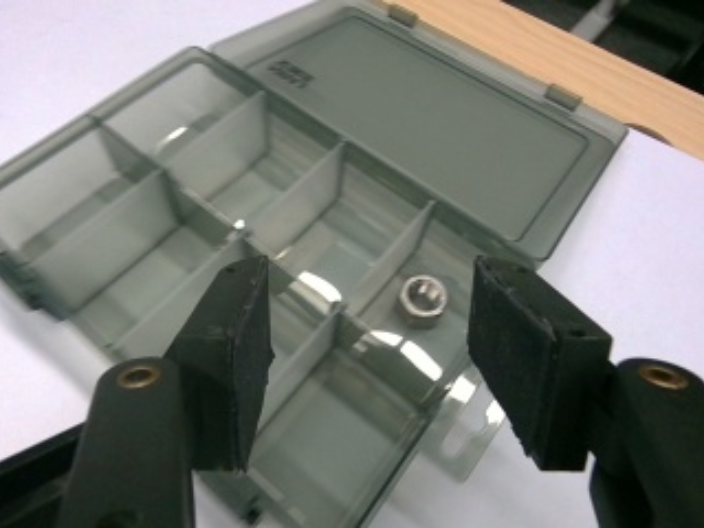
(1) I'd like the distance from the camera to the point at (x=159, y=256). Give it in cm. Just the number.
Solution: 22.1
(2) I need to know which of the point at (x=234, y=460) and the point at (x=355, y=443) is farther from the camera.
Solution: point at (x=355, y=443)
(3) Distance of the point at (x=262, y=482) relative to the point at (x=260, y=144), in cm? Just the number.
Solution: 16.6
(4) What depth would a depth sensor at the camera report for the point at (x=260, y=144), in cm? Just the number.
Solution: 24.6
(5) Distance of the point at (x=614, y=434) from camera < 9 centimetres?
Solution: Yep
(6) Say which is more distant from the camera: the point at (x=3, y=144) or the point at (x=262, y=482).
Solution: point at (x=3, y=144)
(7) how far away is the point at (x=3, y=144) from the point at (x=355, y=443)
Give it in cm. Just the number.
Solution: 23.9
